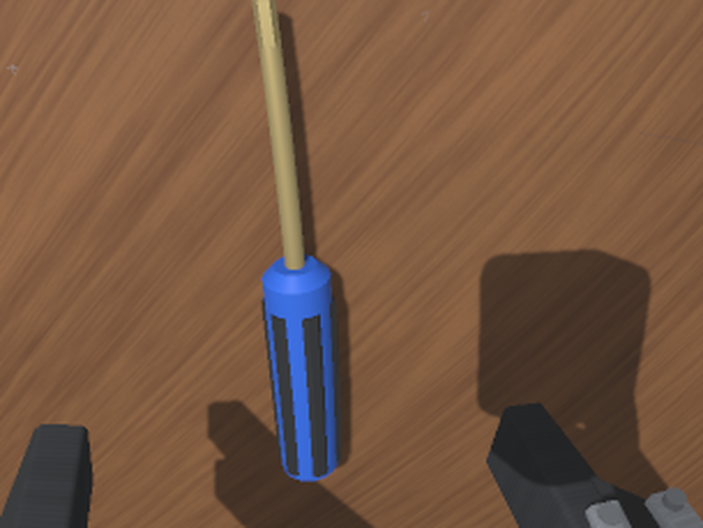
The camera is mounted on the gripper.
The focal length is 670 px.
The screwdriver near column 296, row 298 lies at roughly 0.15 m from the camera.
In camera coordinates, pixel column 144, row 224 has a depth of 0.16 m.
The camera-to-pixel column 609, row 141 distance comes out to 0.16 m.
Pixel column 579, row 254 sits 0.17 m from the camera.
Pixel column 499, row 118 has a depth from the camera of 0.15 m.
